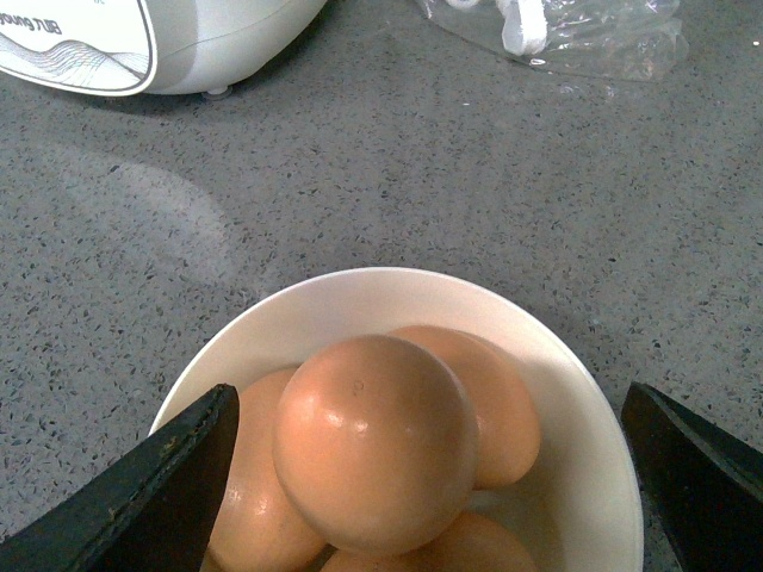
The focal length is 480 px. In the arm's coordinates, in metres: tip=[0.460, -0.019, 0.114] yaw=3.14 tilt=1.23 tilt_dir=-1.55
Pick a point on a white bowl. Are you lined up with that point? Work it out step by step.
White bowl: at (574, 511)
Where the gripper would land if lowered vertically: (419, 398)
Error right in the picture ≈ 0.039 m
Error up in the picture ≈ -0.013 m
Picture right, in the arm's axes = (cos(yaw), sin(yaw)) = (cos(3.14), sin(3.14)) = (-1.000, 0.002)
Picture up, in the arm's axes = (-sin(yaw), cos(yaw)) = (-0.002, -1.000)
Move = error right · picture right + error up · picture up = 0.039 · (-1.000, 0.002) + (-0.013) · (-0.002, -1.000) = (-0.039, 0.013) m
New position = tip + move = (0.460, -0.019) + (-0.039, 0.013) = (0.421, -0.006) m
Distance to move = √((-0.039)² + 0.013²) = 0.041 m
Lined up (within 0.02 m)? 0.041 ≥ 0.02, so no
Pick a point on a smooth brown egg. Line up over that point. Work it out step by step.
Smooth brown egg: at (374, 440)
Where the gripper would land if lowered vertically: (419, 398)
Error right in the picture ≈ -0.009 m
Error up in the picture ≈ -0.014 m
Picture right, in the arm's axes = (cos(yaw), sin(yaw)) = (cos(3.14), sin(3.14)) = (-1.000, 0.002)
Picture up, in the arm's axes = (-sin(yaw), cos(yaw)) = (-0.002, -1.000)
Move = error right · picture right + error up · picture up = -0.009 · (-1.000, 0.002) + (-0.014) · (-0.002, -1.000) = (0.009, 0.014) m
New position = tip + move = (0.460, -0.019) + (0.009, 0.014) = (0.469, -0.005) m
Distance to move = √(0.009² + 0.014²) = 0.017 m
Lined up already (within 0.02 m)? 0.017 < 0.02, so yes
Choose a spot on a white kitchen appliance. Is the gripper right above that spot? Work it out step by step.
White kitchen appliance: at (86, 47)
Where the gripper would land if lowered vertically: (419, 398)
Error right in the picture ≈ -0.153 m
Error up in the picture ≈ 0.189 m
Picture right, in the arm's axes = (cos(yaw), sin(yaw)) = (cos(3.14), sin(3.14)) = (-1.000, 0.002)
Picture up, in the arm's axes = (-sin(yaw), cos(yaw)) = (-0.002, -1.000)
Move = error right · picture right + error up · picture up = -0.153 · (-1.000, 0.002) + 0.189 · (-0.002, -1.000) = (0.153, -0.189) m
New position = tip + move = (0.460, -0.019) + (0.153, -0.189) = (0.613, -0.208) m
Distance to move = √(0.153² + (-0.189)²) = 0.243 m
Lined up (within 0.02 m)? 0.243 ≥ 0.02, so no
